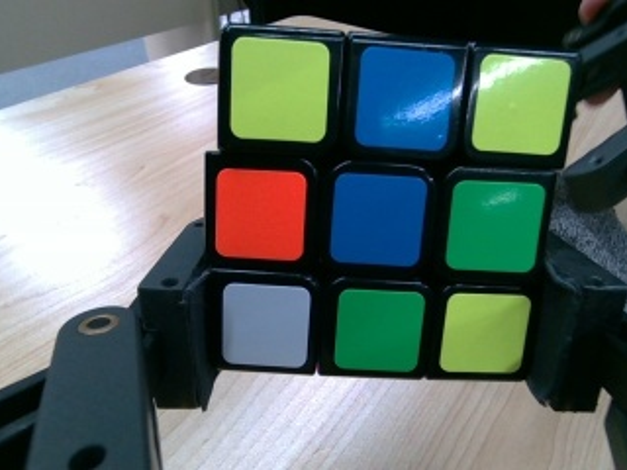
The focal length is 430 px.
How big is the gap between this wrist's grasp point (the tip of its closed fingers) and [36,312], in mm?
181

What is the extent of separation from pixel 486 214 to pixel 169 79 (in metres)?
0.437

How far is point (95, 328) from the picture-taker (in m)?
0.073

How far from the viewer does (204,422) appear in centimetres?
17.1

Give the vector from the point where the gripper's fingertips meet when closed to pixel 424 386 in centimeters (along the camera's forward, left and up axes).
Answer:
(7.0, -3.8, -5.8)

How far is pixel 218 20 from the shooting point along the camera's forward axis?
70.89 inches

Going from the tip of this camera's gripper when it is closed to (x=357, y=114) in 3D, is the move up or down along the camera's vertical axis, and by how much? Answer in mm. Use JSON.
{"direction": "up", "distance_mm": 29}

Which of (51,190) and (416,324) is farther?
(51,190)

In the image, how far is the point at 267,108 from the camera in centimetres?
7.6

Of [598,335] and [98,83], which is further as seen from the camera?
[98,83]

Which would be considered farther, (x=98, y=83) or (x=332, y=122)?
(x=98, y=83)

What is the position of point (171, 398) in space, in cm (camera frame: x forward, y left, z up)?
(7.8, 2.6, -3.0)

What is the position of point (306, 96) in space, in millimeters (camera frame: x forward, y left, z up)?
(75, 1, 24)

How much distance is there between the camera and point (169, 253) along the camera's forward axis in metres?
0.086

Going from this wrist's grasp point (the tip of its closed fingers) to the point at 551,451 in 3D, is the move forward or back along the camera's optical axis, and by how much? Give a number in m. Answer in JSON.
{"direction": "forward", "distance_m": 0.050}

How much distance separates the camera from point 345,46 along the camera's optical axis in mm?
73

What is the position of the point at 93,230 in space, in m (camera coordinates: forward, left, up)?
(0.260, 0.135, 0.003)

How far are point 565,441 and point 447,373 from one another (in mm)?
124

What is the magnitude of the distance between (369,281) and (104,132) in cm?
34.3

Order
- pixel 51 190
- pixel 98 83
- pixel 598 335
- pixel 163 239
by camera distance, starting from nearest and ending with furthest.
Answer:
pixel 598 335 < pixel 163 239 < pixel 51 190 < pixel 98 83

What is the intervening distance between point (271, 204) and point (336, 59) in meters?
0.028

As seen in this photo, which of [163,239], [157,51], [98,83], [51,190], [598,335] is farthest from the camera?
[157,51]

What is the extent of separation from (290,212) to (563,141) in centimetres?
5.1

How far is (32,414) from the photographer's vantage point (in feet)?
0.215

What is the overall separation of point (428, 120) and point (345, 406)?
0.136 m

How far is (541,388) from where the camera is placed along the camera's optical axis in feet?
0.261

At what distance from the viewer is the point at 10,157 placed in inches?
12.70
